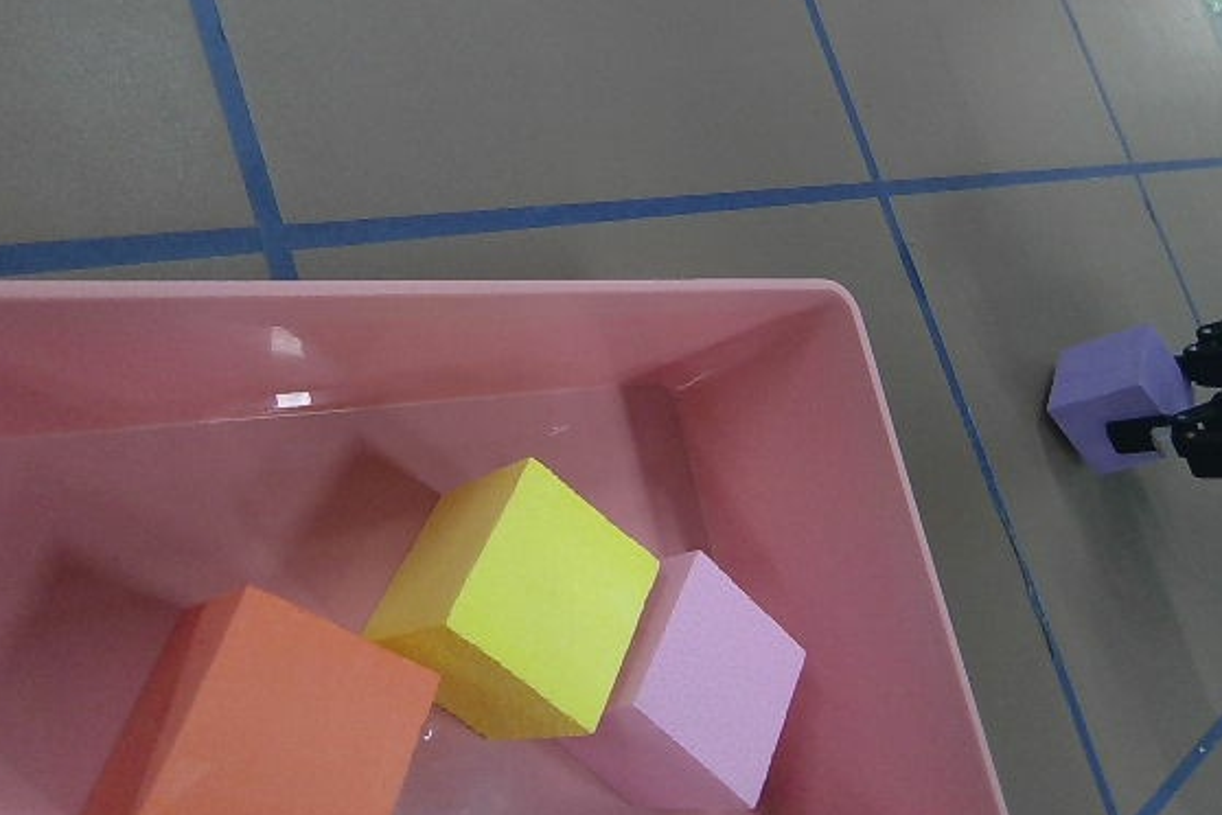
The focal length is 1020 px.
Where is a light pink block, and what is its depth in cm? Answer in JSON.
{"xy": [695, 715], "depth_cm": 33.2}
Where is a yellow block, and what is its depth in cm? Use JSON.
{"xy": [520, 590], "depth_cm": 31.0}
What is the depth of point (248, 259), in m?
0.357
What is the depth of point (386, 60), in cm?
42.1
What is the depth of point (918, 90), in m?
0.690
